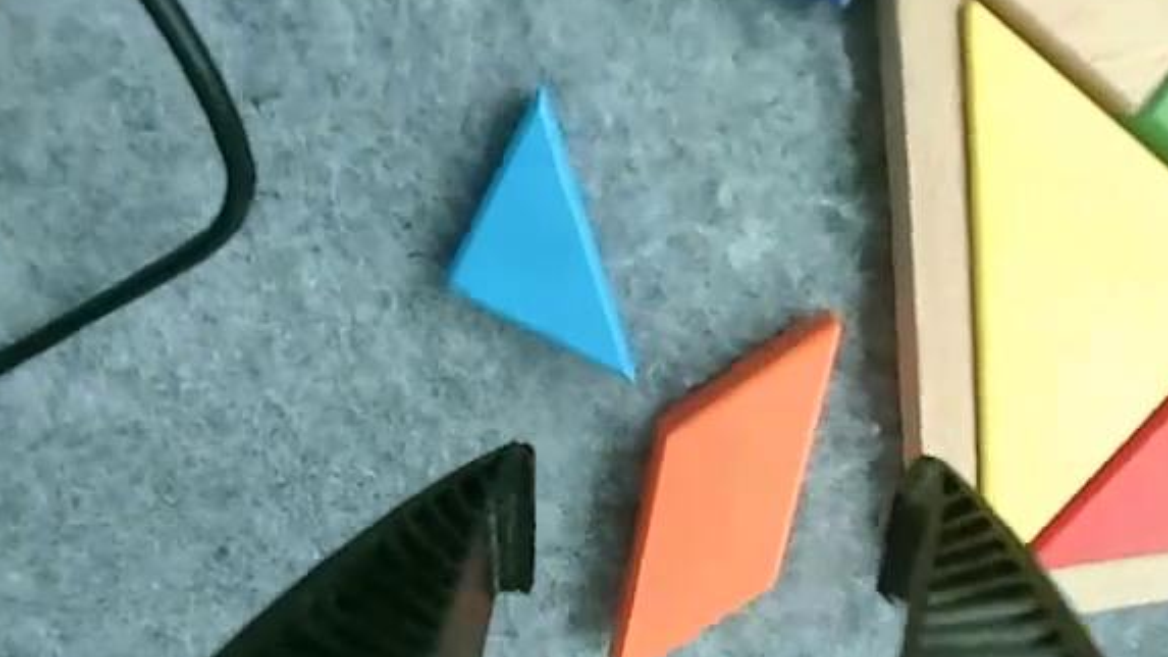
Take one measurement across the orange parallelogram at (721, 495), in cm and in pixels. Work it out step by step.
True size ≈ 2.7 cm
Opposite edges: (643, 475), (795, 514)
Size in pixels = √((795 − 643)² + (514 − 475)²) = 157 px
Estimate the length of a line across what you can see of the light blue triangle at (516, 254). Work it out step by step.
True size ≈ 2.4 cm
Opposite edges: (447, 277), (592, 230)
Size in pixels = √((592 − 447)² + (277 − 230)²) = 152 px
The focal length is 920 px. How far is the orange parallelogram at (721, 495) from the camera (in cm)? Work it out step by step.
Distance from the camera = focal length × true size ÷ size in pixels = 920 × 2.7 ÷ 157 = 15.8 cm
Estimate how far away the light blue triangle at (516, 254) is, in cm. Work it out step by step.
Distance from the camera = focal length × true size ÷ size in pixels = 920 × 2.4 ÷ 152 = 14.5 cm
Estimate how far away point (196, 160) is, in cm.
14.5
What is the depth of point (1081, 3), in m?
0.13
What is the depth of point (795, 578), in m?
0.17
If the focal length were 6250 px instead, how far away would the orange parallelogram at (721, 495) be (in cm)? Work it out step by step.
Distance from the camera = focal length × true size ÷ size in pixels = 6250 × 2.7 ÷ 157 = 107.5 cm
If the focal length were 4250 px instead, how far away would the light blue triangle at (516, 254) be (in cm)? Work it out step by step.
Distance from the camera = focal length × true size ÷ size in pixels = 4250 × 2.4 ÷ 152 = 67.1 cm
